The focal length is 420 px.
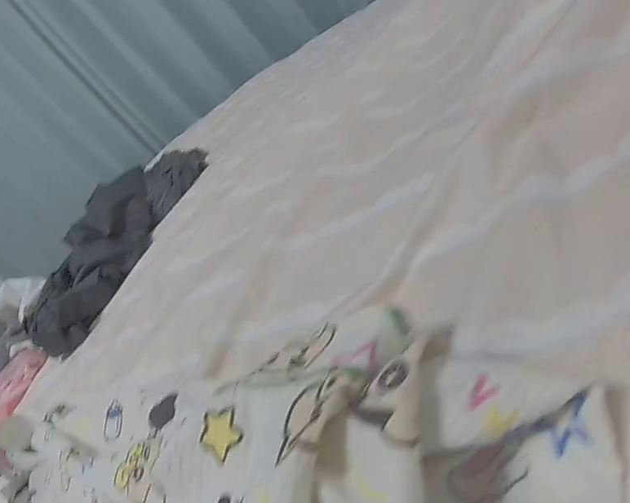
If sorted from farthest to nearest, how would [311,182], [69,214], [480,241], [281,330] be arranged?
[69,214] → [311,182] → [281,330] → [480,241]

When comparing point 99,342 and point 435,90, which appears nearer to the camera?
point 435,90

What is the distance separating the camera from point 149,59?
157.9 cm

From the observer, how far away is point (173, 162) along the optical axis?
2.665 feet

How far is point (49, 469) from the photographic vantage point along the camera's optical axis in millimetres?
367

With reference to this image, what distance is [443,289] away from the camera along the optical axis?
0.671 ft

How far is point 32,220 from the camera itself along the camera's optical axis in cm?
214.7

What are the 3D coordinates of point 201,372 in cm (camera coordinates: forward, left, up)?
(31.0, 8.7, -8.8)

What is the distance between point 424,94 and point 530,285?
258mm

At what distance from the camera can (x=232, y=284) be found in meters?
0.38

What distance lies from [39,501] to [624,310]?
1.593 feet

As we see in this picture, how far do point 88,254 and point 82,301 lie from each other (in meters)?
0.11

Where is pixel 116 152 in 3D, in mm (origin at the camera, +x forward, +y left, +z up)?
(1856, 890, 450)

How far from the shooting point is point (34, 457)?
1.260 feet

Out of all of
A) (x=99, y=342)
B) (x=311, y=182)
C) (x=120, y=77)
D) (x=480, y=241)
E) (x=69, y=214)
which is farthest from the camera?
(x=69, y=214)

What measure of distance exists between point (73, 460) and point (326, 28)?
149.6 cm

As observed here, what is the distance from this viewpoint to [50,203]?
2.06 m

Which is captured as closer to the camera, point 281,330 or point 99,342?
point 281,330

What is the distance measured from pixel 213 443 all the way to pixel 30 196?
2.38 metres

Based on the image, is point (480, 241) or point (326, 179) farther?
point (326, 179)

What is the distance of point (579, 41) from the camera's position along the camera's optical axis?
0.680 feet

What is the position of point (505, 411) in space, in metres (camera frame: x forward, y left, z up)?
(0.117, -0.059, -0.050)

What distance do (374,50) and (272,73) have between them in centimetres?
65.1
